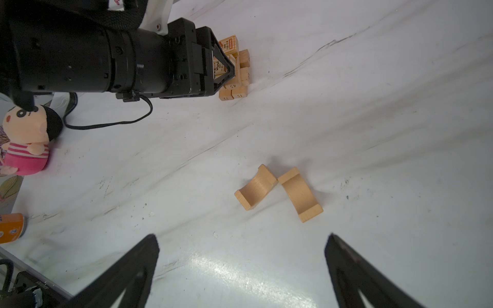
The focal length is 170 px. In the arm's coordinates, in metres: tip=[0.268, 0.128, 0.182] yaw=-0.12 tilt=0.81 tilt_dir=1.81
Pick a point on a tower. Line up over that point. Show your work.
Tower: at (236, 89)
Going straight down, the gripper lands at: (279, 215)
Gap right in the picture ≈ -0.059 m
Gap up in the picture ≈ 0.196 m
Picture right, in the arm's axes = (cos(yaw), sin(yaw)) = (cos(-0.12), sin(-0.12)) = (0.993, -0.120)
Picture up, in the arm's axes = (-sin(yaw), cos(yaw)) = (0.120, 0.993)
Move = gap right × picture right + gap up × picture up = -0.059 × (0.993, -0.120) + 0.196 × (0.120, 0.993) = (-0.035, 0.202) m
New position = tip + move = (0.268, 0.128) + (-0.035, 0.202) = (0.233, 0.330) m
Distance to move = √((-0.035)² + 0.202²) = 0.205 m
Lined up before moving (within 0.02 m)? 0.205 ≥ 0.02, so no
